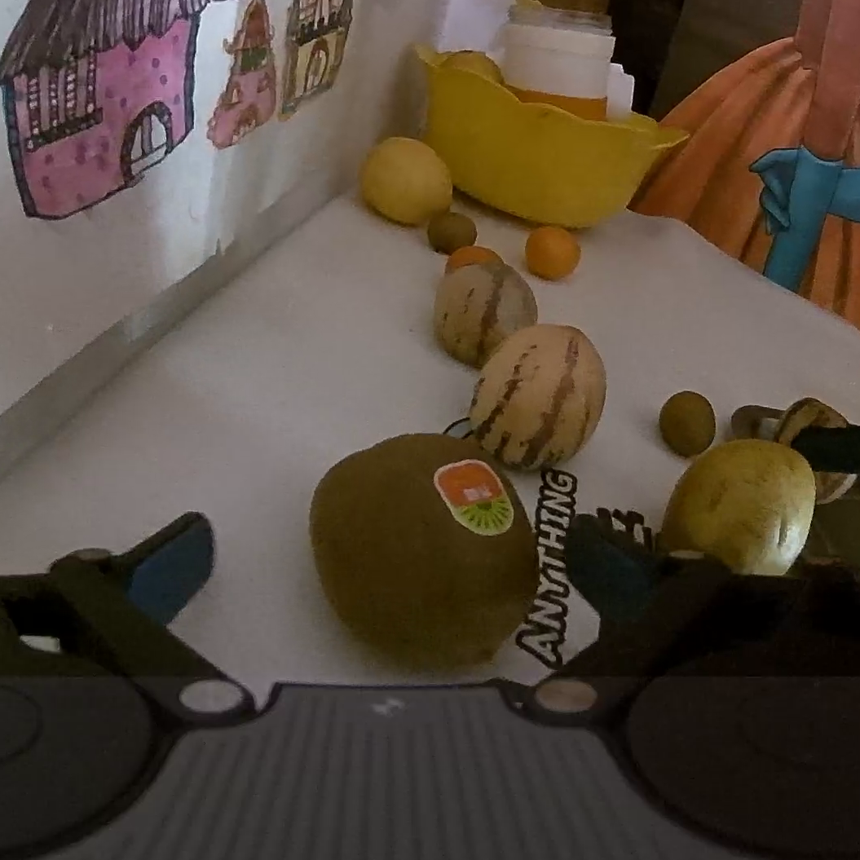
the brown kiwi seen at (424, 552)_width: 54mm
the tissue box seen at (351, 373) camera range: no tissue box in view
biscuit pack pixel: not in the image
